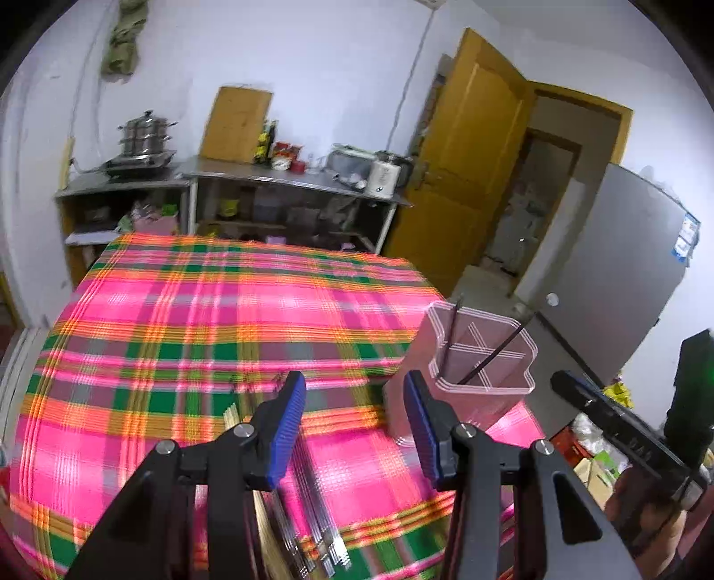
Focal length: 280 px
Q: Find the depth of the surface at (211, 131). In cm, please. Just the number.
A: 110.6
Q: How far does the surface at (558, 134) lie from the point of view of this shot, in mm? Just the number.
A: 1884
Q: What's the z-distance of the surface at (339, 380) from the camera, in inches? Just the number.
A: 13.6
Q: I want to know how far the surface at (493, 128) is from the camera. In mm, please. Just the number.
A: 1324
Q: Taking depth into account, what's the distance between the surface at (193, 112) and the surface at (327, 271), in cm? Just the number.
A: 133.4
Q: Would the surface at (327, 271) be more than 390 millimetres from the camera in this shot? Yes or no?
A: yes
